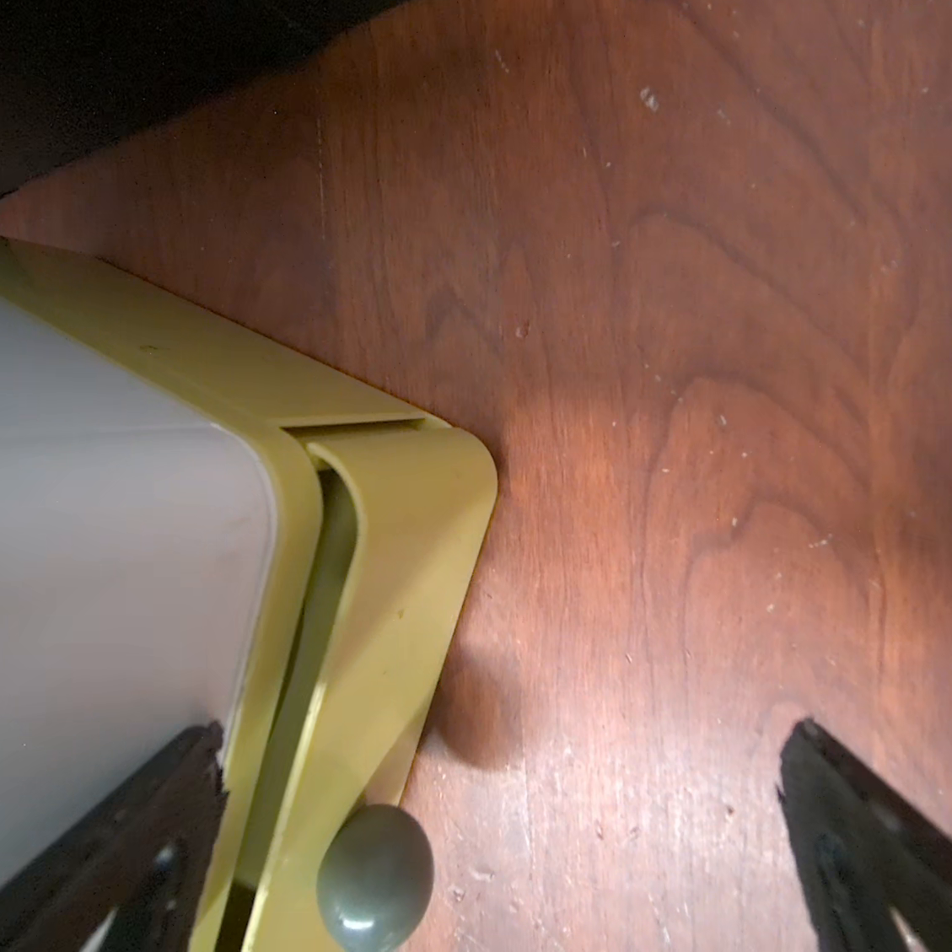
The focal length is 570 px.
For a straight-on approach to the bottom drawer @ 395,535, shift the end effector 2.3 cm to the left and 2.0 cm up.
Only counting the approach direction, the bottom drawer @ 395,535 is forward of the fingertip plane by 3.2 cm.
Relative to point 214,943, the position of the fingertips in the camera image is higher.
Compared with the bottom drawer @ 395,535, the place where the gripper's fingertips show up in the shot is lower.
